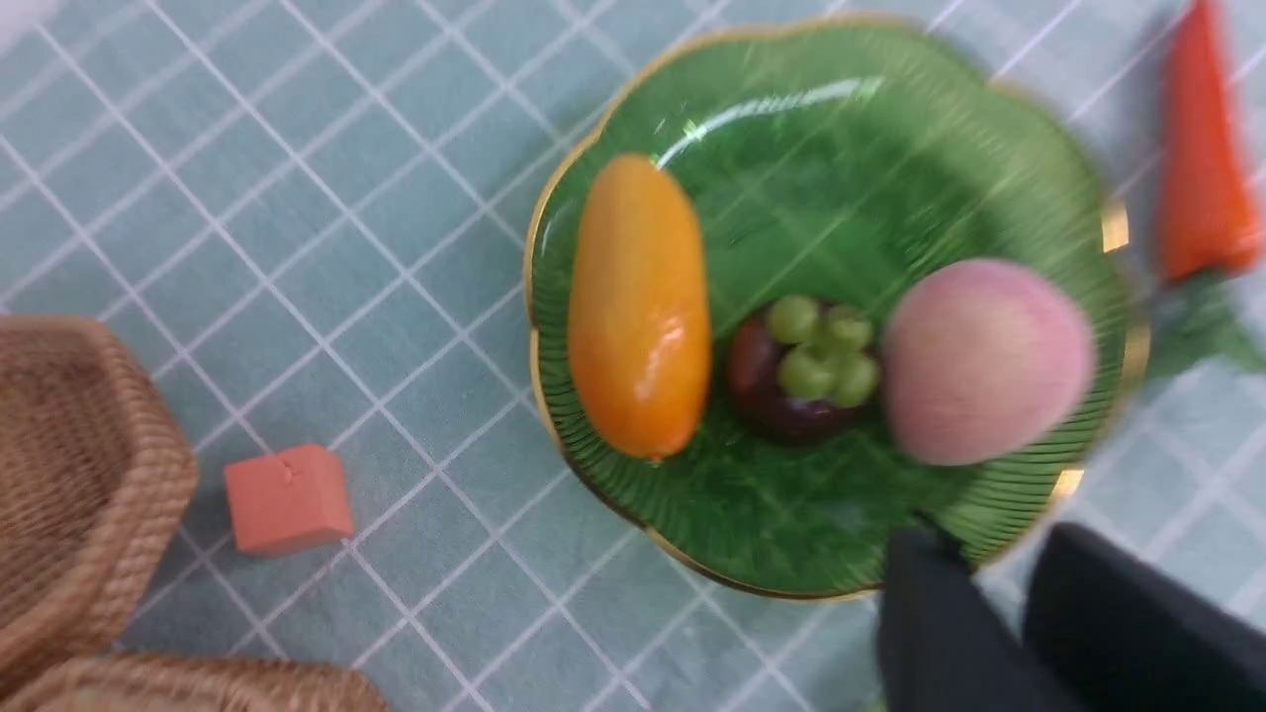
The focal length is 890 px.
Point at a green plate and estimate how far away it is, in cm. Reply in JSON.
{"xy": [867, 169], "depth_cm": 42.0}
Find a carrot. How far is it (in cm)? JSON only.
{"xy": [1211, 223], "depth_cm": 37.5}
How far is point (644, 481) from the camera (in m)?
0.36
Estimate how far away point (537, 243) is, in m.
0.38
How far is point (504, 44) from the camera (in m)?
0.45
